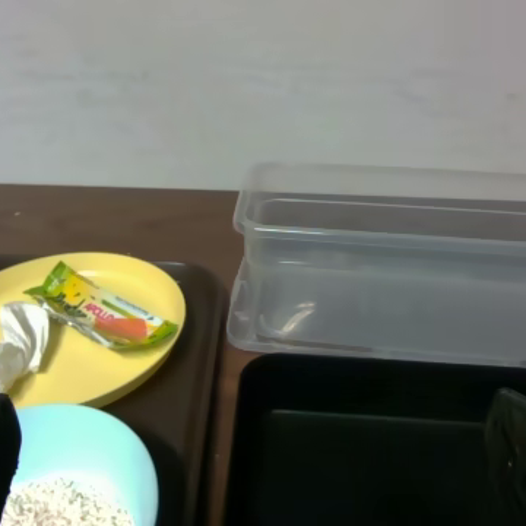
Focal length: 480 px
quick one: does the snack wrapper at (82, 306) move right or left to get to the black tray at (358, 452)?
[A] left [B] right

B

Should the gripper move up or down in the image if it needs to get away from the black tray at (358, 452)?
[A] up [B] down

A

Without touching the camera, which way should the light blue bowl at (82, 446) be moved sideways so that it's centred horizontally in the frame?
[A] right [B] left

A

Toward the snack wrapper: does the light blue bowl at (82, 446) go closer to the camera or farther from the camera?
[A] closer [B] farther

B

